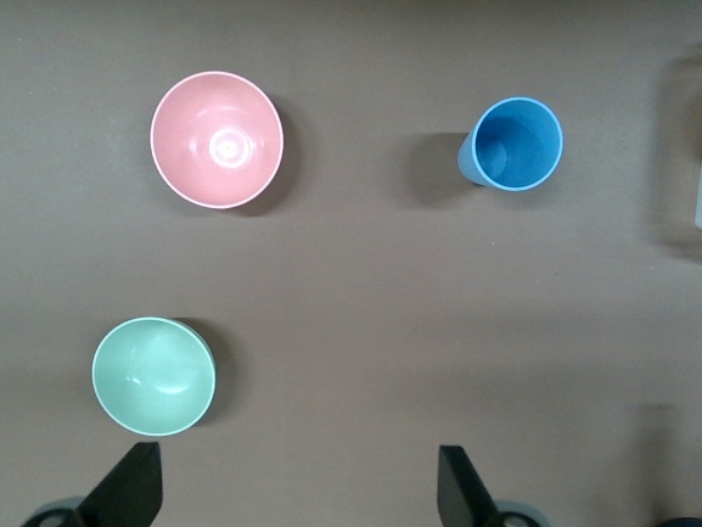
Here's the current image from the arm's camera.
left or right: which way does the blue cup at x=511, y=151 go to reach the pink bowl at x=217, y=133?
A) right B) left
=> B
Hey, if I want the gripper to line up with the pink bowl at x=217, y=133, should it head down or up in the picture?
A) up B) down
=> A
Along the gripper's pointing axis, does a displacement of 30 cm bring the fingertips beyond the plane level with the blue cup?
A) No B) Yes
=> A
